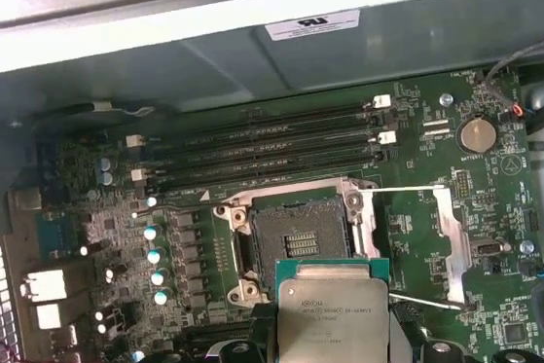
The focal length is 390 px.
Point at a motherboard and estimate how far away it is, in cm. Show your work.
Position in the image: (405, 170)
Opposite edges: (93, 264), (534, 208)
Size in pixels = √((534 - 93)² + (264 - 208)²) = 445 px
Physical size ≈ 28.2 cm
Distance from the camera = focal length · physical size / size in pixels = 390 · 28.2 / 445 = 24.7 cm
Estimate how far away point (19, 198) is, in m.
0.226
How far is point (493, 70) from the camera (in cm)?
20.5
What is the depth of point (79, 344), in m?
0.240
